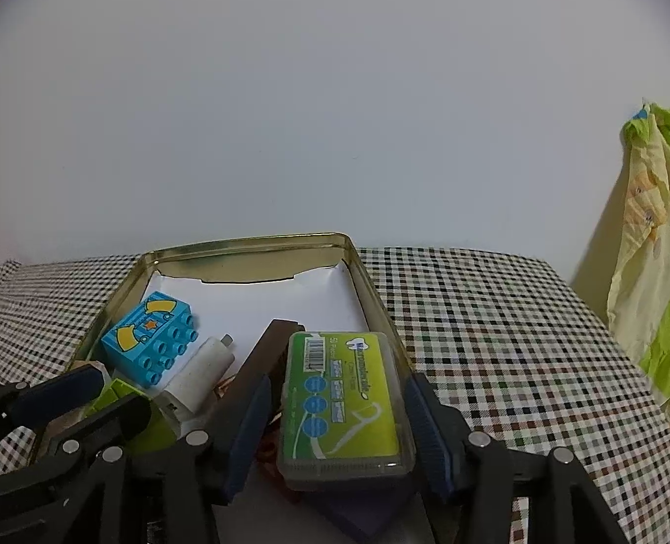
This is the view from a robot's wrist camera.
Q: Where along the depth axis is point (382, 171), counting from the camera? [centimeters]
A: 32.7 cm from the camera.
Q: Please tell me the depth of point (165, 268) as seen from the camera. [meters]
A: Maybe 0.257 m.
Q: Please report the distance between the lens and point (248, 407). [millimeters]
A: It's 91 mm away.
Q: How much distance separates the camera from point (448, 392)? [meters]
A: That's 0.183 m.
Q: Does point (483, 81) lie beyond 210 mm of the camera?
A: yes
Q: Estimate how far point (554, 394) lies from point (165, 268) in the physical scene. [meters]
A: Close to 0.352 m.
